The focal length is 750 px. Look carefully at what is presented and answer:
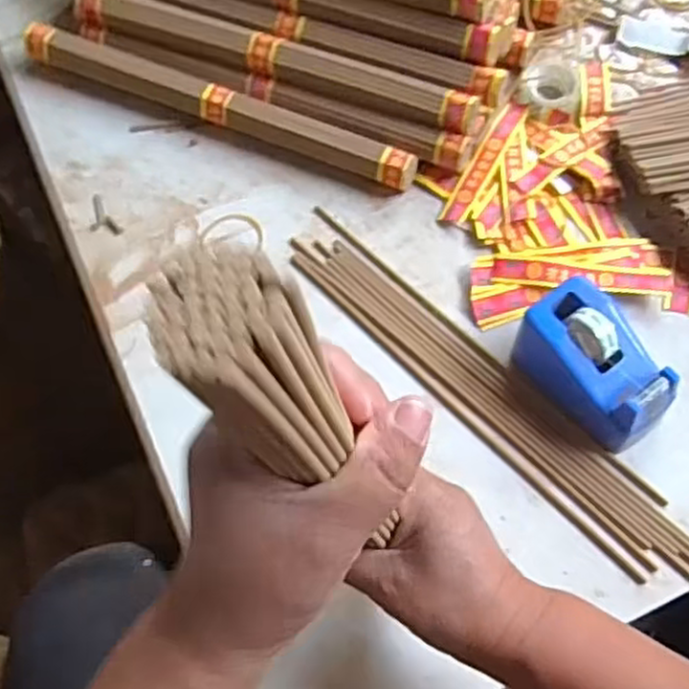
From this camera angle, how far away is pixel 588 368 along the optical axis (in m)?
0.438

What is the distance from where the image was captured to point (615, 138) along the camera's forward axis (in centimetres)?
54.8

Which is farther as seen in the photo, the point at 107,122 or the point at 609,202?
the point at 107,122

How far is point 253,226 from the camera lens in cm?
56.1

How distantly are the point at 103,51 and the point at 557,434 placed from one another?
0.451 m

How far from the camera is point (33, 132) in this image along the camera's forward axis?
61.6cm

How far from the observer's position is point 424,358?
492mm

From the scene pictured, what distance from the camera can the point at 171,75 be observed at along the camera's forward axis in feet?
2.035

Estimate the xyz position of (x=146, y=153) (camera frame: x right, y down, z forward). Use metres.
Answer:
(-0.143, -0.137, 0.601)

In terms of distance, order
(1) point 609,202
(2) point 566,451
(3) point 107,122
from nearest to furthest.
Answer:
1. (2) point 566,451
2. (1) point 609,202
3. (3) point 107,122

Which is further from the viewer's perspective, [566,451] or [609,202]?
[609,202]

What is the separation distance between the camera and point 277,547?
0.219 meters

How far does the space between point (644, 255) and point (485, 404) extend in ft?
0.529

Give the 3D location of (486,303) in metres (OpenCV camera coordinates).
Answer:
(0.099, -0.024, 0.505)

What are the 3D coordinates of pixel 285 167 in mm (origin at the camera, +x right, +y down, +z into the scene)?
(-39, -124, 577)

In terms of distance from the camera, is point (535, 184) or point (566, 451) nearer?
point (566, 451)

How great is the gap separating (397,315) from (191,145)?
215mm

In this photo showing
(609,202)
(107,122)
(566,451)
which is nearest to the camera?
(566,451)

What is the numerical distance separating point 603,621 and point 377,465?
0.551 ft

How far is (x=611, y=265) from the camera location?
0.501 meters

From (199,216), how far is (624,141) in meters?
0.308

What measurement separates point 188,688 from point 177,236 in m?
0.377

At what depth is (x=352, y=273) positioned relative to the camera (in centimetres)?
53.1
